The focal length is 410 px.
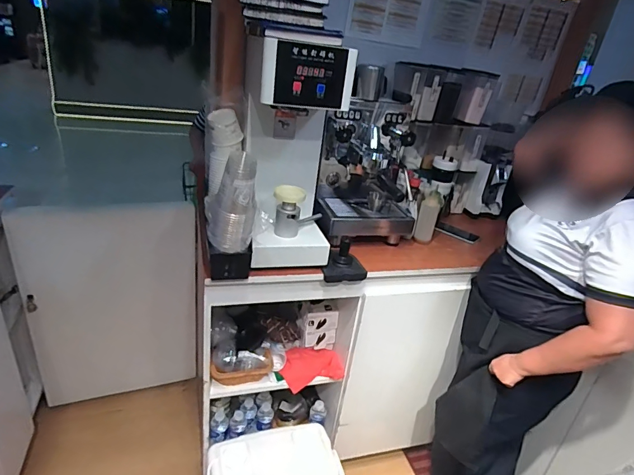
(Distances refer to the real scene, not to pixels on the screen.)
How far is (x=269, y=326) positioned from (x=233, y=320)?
0.12m

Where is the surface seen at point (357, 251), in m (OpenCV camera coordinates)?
(0.129, 0.044, 1.288)

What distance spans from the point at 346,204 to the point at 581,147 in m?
0.65

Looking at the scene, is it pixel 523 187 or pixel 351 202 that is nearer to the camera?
pixel 523 187

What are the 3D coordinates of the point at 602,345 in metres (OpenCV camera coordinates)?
(0.619, 0.235, 0.879)

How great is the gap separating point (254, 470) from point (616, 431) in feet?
3.44

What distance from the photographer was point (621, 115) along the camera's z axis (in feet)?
3.11

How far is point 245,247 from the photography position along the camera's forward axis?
99.7 centimetres

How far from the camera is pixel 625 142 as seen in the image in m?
0.94

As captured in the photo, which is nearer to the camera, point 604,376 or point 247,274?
point 247,274

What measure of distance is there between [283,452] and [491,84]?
1.45 metres

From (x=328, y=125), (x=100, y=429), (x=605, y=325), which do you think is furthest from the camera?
(x=100, y=429)

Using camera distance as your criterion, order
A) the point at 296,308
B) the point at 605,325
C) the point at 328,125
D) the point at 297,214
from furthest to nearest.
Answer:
1. the point at 296,308
2. the point at 328,125
3. the point at 297,214
4. the point at 605,325

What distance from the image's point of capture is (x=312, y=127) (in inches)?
44.10

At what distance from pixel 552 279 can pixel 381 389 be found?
68.1 centimetres

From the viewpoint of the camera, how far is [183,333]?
1.80 metres

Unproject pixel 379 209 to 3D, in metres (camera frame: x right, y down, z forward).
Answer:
(0.196, -0.087, 1.271)

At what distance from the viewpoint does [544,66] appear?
166.7cm

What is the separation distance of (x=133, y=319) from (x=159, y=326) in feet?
0.38

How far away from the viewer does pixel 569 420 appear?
4.223ft

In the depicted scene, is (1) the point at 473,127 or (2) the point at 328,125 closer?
(2) the point at 328,125

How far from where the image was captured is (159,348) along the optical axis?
1793 millimetres

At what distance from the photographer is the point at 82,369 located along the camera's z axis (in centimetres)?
165.8
